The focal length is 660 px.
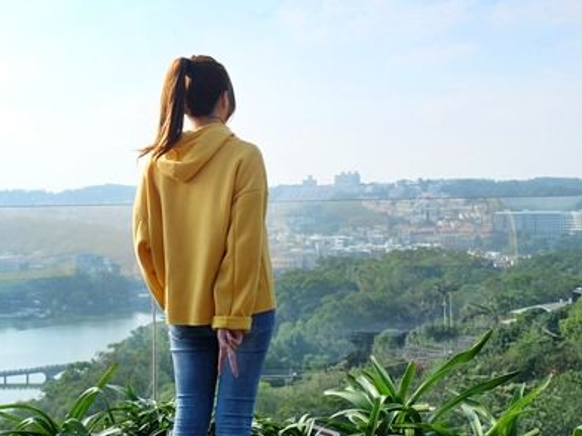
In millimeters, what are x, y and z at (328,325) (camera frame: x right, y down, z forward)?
(153, 446, 2821)

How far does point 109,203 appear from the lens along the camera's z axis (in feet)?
8.93

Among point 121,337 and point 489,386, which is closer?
point 489,386

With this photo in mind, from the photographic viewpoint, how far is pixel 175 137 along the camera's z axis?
5.58ft

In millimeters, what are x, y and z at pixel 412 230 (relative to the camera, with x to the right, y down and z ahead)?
(502, 50, 2838)

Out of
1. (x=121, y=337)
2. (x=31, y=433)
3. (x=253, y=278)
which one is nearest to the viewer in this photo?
(x=253, y=278)

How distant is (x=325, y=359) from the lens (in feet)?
9.11

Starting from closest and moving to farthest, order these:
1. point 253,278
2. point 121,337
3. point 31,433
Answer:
point 253,278
point 31,433
point 121,337

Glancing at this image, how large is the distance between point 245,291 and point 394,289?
4.38 ft

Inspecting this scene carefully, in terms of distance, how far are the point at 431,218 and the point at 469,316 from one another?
424 millimetres

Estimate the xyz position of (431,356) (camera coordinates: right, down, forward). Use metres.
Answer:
(0.55, 0.54, 2.71)

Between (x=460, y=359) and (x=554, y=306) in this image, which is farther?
(x=554, y=306)

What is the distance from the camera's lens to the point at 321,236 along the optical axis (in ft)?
9.34

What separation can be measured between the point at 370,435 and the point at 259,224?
78 cm

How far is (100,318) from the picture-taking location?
2.69 meters

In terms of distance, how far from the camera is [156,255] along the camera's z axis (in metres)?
1.83

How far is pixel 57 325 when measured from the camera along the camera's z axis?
2.68m

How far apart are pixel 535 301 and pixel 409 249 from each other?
53 centimetres

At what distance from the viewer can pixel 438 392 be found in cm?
250

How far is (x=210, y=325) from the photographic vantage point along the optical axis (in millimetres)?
1719

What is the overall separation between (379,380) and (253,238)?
2.79ft

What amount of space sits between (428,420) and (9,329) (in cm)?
165

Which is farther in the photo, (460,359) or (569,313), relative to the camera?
(569,313)
